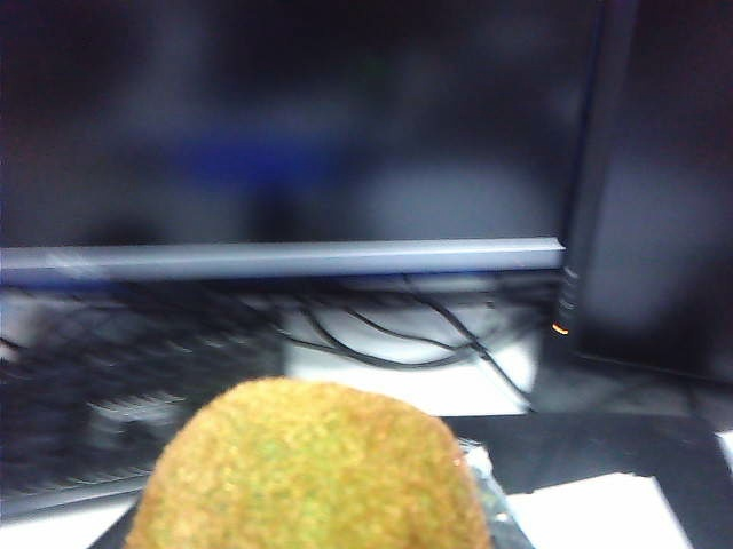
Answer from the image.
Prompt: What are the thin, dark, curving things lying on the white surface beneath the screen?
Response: They are black cables.

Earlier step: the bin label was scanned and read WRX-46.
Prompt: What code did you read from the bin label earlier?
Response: The bin label read WRX-46.

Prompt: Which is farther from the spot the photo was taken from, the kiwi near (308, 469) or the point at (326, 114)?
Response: point at (326, 114)

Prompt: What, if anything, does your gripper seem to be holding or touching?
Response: It seems to be holding a fuzzy, rounded, yellow-brown object that looks like a kiwi.

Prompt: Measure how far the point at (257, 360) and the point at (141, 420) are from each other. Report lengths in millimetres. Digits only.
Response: 90

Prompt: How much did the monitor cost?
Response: Can't tell from the photo.

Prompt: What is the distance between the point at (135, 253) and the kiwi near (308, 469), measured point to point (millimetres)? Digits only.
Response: 297

